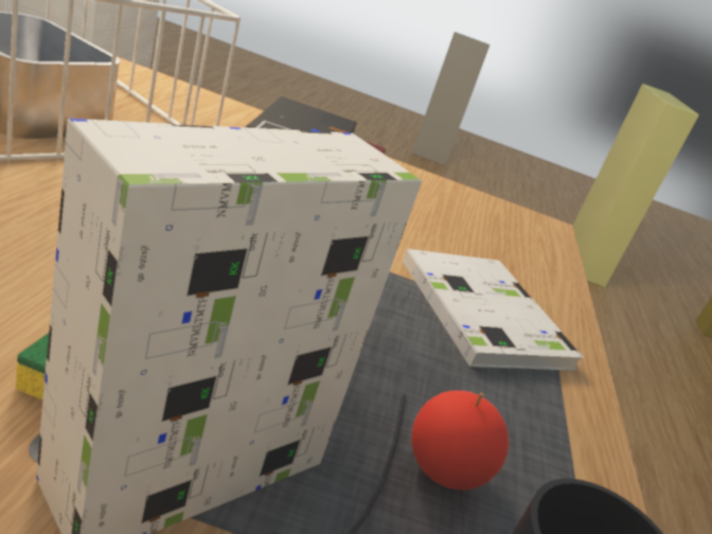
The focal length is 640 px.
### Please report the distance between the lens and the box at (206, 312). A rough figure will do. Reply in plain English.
Depth: 277 mm.

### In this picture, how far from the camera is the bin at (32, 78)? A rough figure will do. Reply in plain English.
Depth: 671 mm.

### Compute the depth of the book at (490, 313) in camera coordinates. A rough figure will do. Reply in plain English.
Roughly 624 mm.

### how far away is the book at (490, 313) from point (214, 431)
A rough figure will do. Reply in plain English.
They're about 363 mm apart.

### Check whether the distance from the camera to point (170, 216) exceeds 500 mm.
No.

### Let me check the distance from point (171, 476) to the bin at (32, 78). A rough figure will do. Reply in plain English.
About 514 mm, straight-line.

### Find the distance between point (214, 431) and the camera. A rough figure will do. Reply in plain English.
326 mm.

